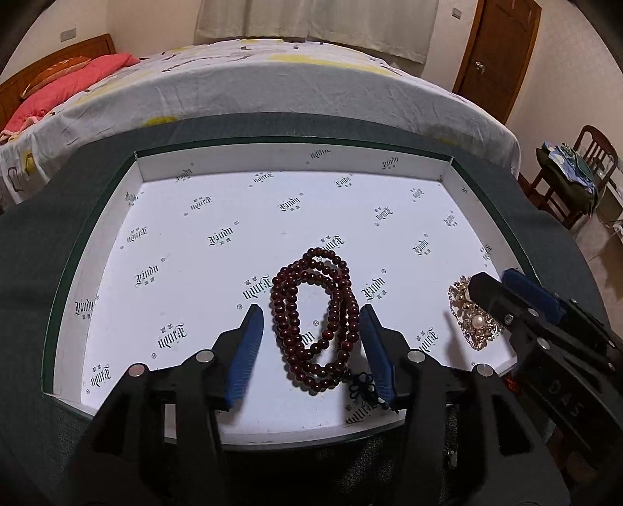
the white printed tray at 218,164 distance from the bed at 292,86: 25.4 centimeters
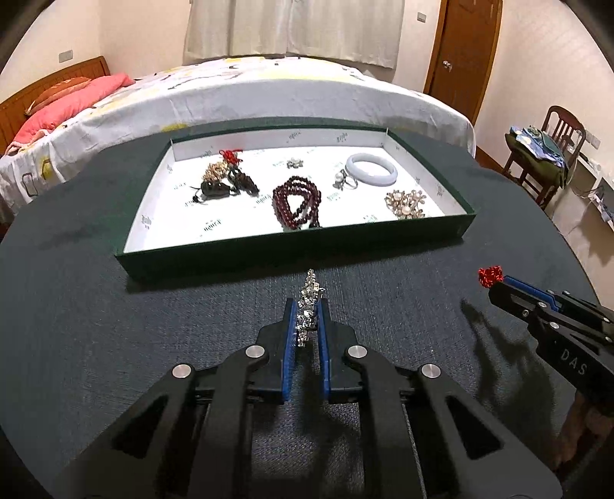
the red knot at 230,157 distance from the spot at 492,359: 34.7 centimeters
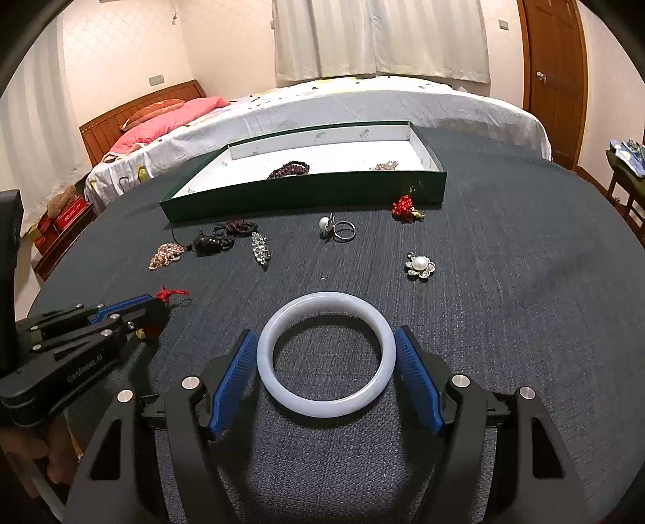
the pearl flower brooch at 420,266 distance from the bed at 323,105: 55.7 centimeters
